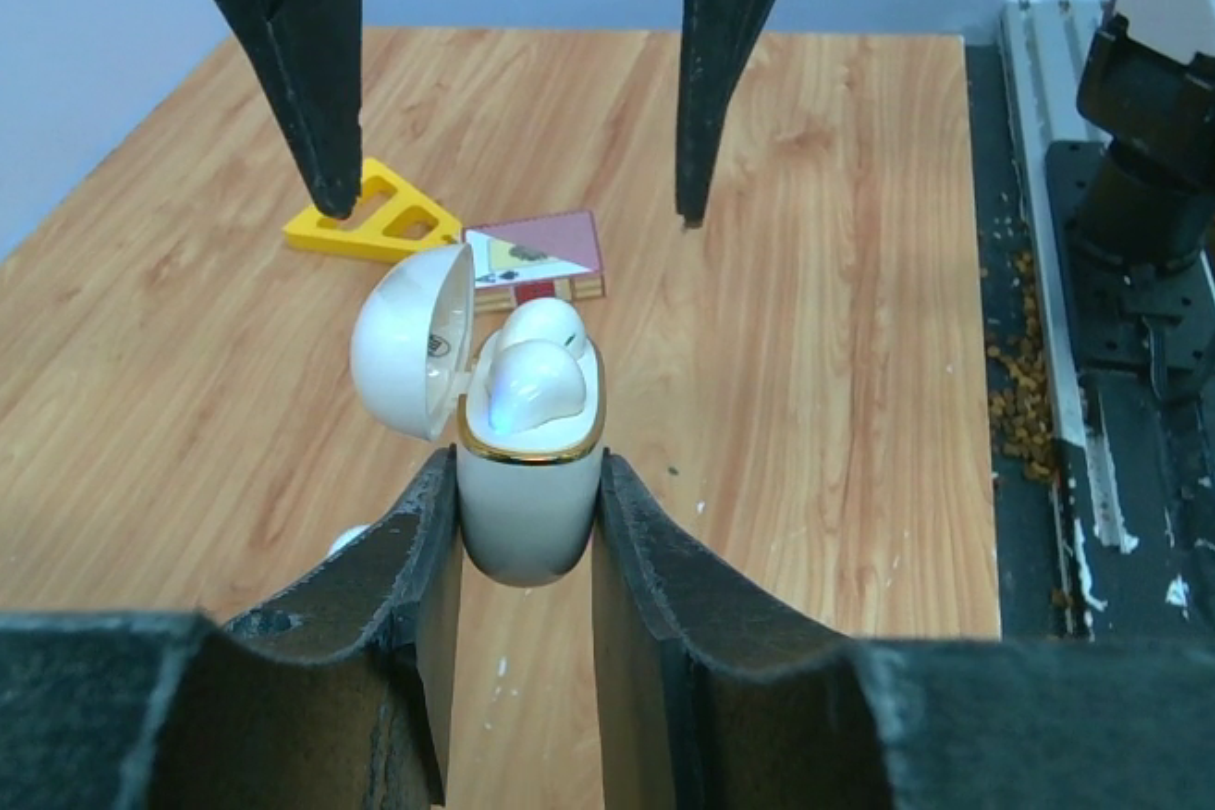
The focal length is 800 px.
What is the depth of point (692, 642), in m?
0.07
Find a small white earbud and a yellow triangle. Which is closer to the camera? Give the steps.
Small white earbud: at (544, 319), depth ≈ 13.6 cm
Yellow triangle: at (407, 226), depth ≈ 57.7 cm
Compare the depths: 13.6 < 57.7
Closer to the camera: small white earbud
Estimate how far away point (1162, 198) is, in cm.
42.3
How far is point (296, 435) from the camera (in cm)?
47.4
